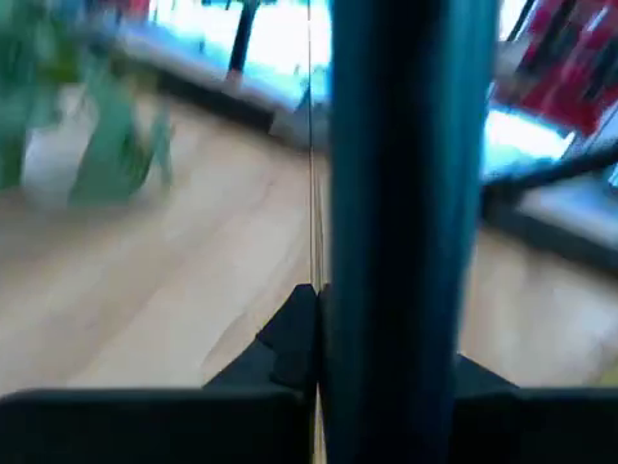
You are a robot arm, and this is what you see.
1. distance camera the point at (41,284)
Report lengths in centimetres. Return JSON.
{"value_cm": 22.1}
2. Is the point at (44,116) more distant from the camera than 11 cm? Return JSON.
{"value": true}
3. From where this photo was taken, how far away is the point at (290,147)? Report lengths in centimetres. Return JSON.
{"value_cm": 49.8}
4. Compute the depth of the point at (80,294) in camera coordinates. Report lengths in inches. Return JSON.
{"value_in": 8.8}
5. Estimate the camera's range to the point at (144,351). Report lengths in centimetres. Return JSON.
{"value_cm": 20.6}
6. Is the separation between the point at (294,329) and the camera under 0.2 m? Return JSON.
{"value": true}
